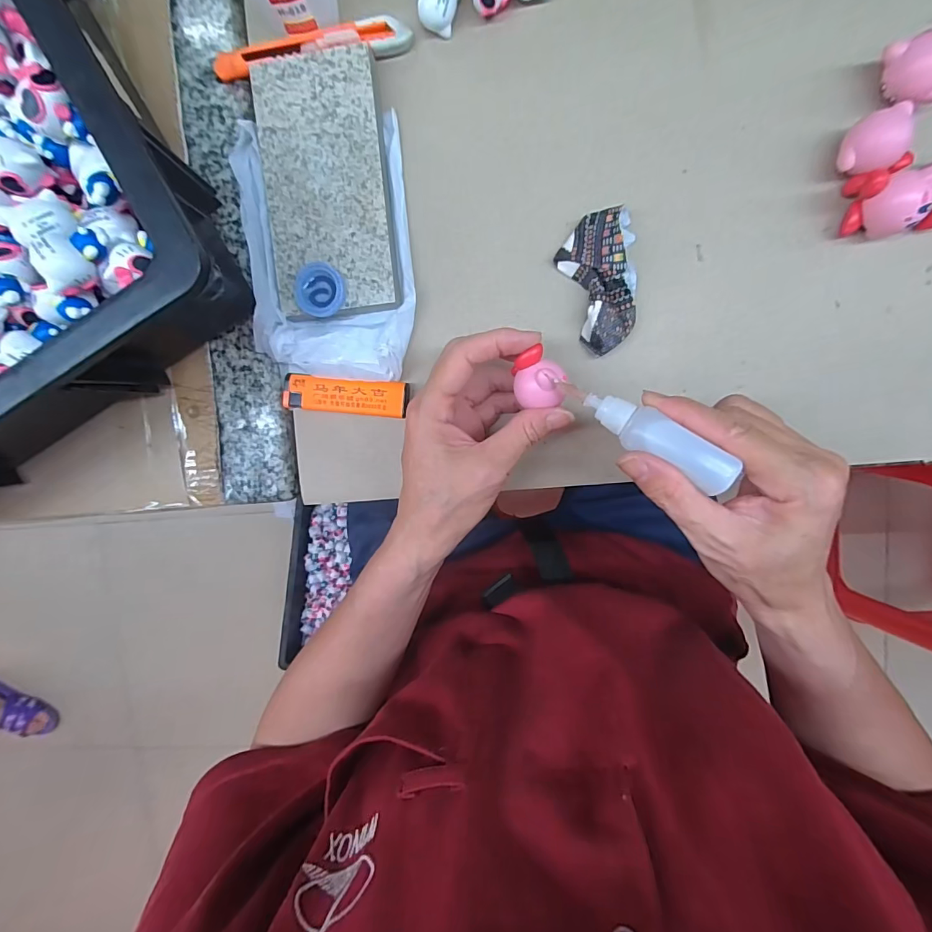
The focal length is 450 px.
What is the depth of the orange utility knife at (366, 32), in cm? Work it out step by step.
Edge pixels: (213, 71), (412, 31)
Real span across the line of sight ≈ 12.3 cm
Apparent span = √((412 − 213)² + (71 − 31)²) = 203 px
Depth = focal length × real span / apparent span = 450 × 12.3 / 203 = 27.3 cm
